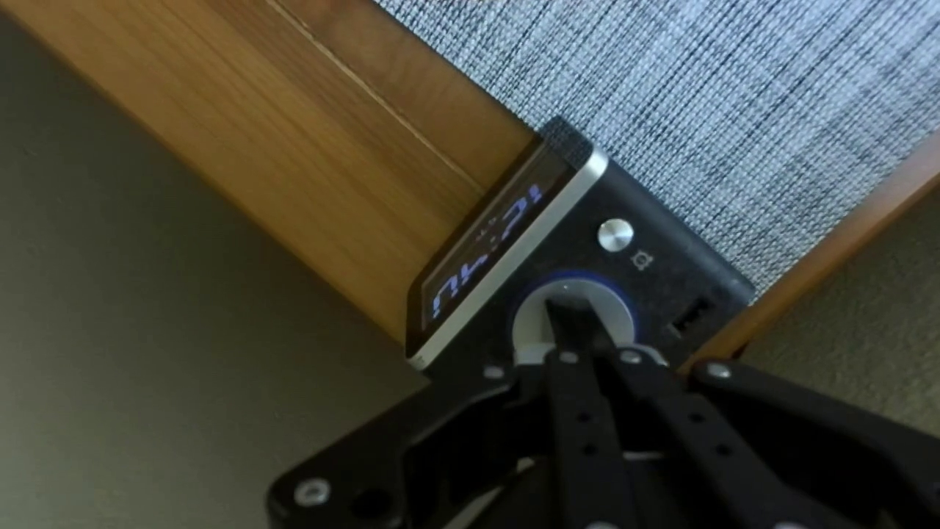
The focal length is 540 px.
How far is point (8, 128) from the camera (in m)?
0.469
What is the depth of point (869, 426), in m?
0.100
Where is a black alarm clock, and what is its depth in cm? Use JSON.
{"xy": [569, 236], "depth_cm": 16.7}
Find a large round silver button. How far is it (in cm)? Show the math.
Position in the image: (615, 232)
Opposite edges: (597, 235), (633, 235)
Apparent size = 633 - 597 = 36 px
Real size: about 1.1 cm
Distance from the camera = focal length * real size / apparent size = 540 * 1.1 / 36 = 16.5 cm
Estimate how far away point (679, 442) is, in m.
0.091
